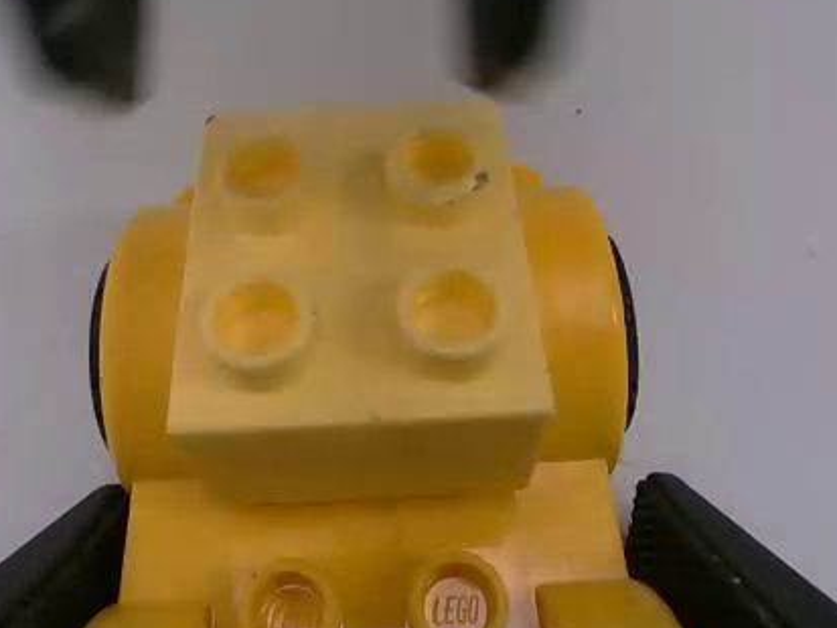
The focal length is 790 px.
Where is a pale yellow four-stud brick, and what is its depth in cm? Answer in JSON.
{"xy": [355, 448], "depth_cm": 6.8}
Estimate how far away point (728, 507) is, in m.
0.102
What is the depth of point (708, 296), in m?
0.117
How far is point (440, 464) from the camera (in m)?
0.072
